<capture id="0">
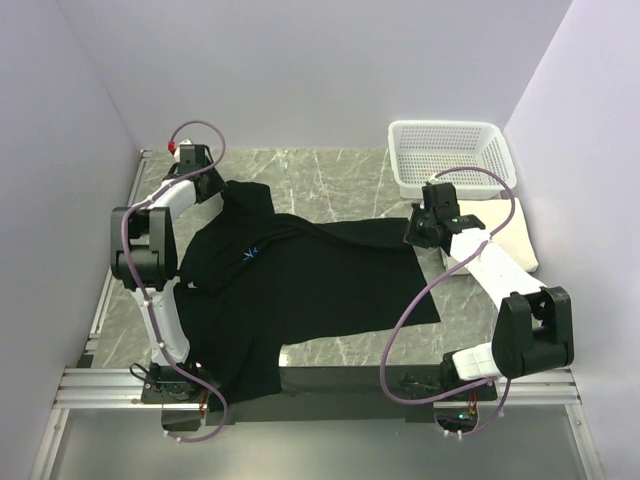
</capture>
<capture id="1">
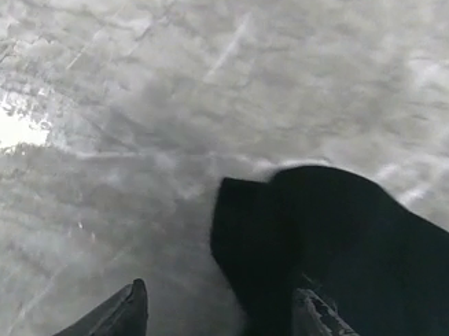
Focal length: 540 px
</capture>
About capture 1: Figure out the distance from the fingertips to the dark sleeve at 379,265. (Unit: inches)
approx. 3.7 in
